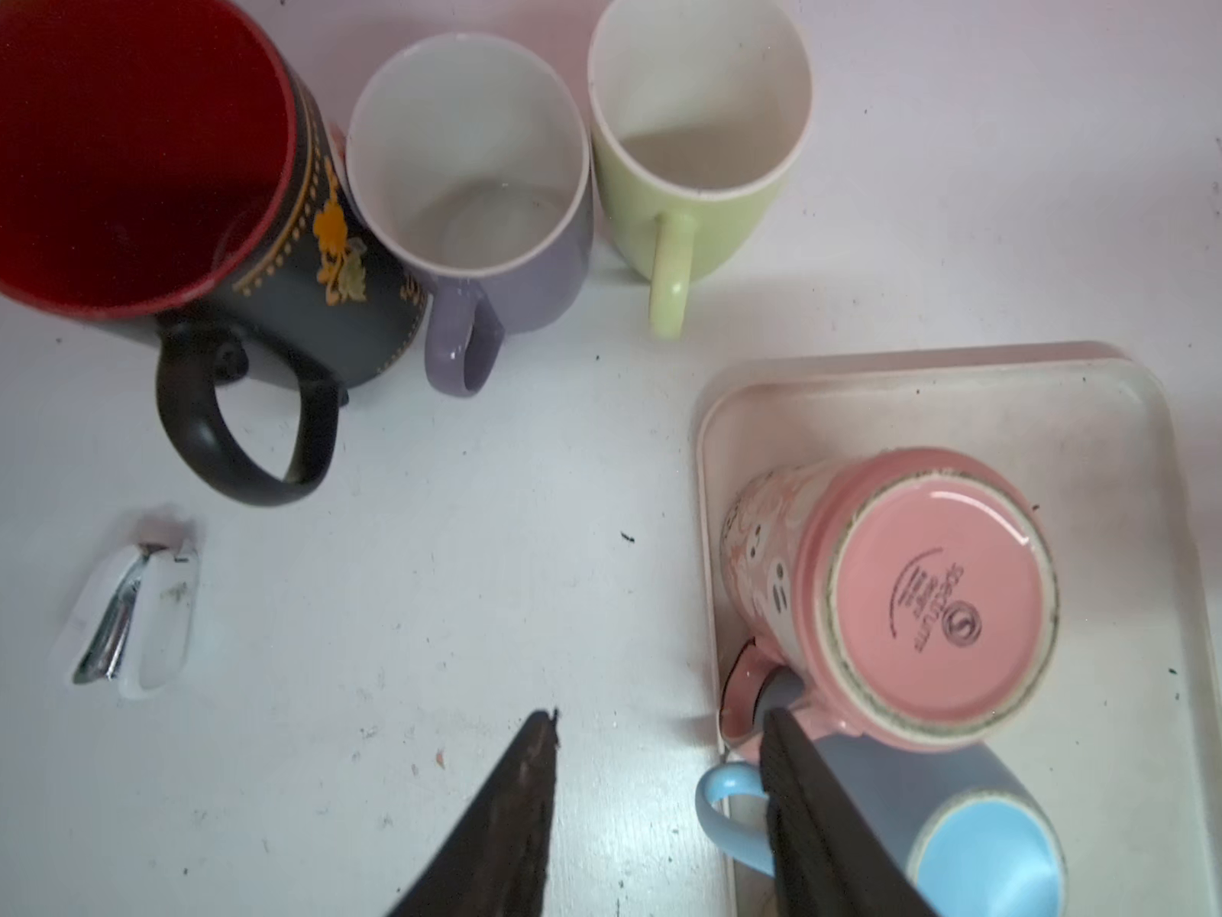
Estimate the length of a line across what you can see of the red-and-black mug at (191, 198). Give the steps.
Real size ~ 9.0 cm
Edge pixels: (82, 321), (299, 79)
Size in pixels = sqrt((299 - 82)**2 + (321 - 79)**2) = 325 px
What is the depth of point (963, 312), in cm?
29.1
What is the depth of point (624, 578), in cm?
26.2
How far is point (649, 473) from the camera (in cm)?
26.8
